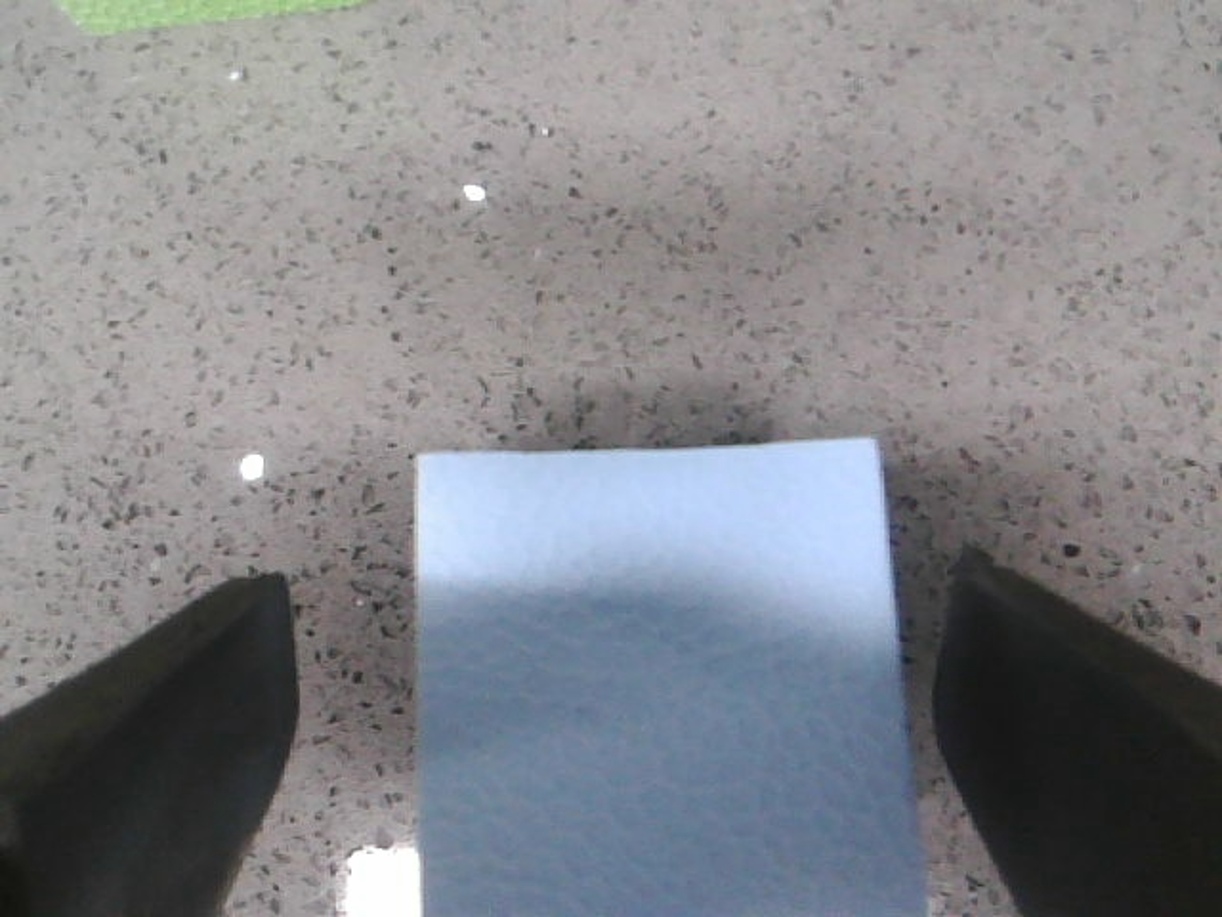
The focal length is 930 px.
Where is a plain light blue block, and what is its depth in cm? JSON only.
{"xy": [663, 734], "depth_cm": 11.3}
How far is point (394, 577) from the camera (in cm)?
17.8
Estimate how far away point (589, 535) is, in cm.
11.7
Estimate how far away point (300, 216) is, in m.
0.192
